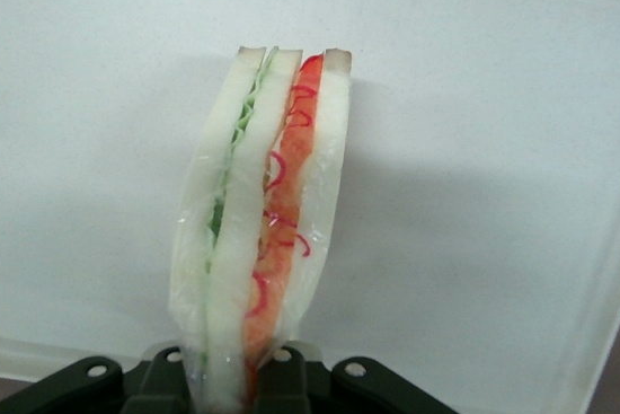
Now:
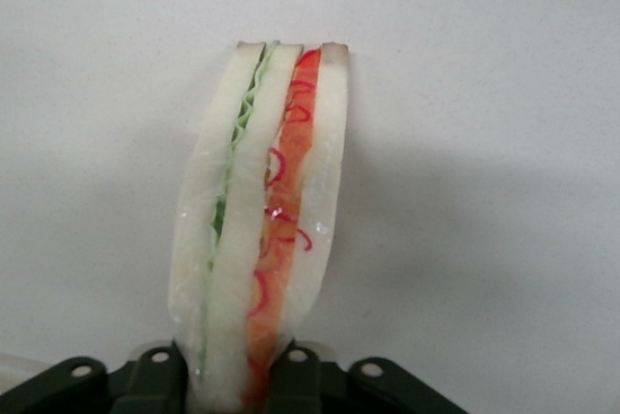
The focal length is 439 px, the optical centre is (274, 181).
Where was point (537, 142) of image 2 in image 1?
[483, 121]
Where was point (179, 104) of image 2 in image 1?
[179, 107]
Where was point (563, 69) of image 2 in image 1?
[498, 59]
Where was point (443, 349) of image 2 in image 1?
[420, 305]
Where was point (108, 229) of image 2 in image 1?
[122, 221]
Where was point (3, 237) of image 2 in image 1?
[28, 235]
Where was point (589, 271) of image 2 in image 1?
[535, 227]
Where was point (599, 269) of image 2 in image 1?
[543, 225]
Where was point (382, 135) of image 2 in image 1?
[354, 123]
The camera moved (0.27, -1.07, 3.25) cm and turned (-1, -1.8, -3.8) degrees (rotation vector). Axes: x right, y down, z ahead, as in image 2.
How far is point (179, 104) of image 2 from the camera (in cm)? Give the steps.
In image 1: (179, 107)
Lens distortion: small
With the camera's turn undone = (179, 107) rotated by (1, 1.8, 3.8) degrees = (198, 94)
Shift in x = 198 - 179 = 19 px
Pixels from centre = 198 - 274 = -76 px
Depth = (focal length × move right - pixels from centre × move ahead) / shift = (439 × 0.27 - (-76) × 3.25) / 19 = (118.53 - (-247)) / 19 = 365.53 / 19 = 19.2 cm
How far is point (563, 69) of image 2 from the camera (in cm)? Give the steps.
In image 1: (498, 59)
Lens distortion: small
With the camera's turn undone = (498, 59) rotated by (1, 1.8, 3.8) degrees = (525, 64)
Shift in x = 525 - 563 = -38 px
Pixels from centre = 525 - 274 = 251 px
Depth = (focal length × move right - pixels from centre × move ahead) / shift = (439 × 0.27 - 251 × 3.25) / (-38) = (118.53 - 815.75) / (-38) = -697.22 / (-38) = 18.3 cm
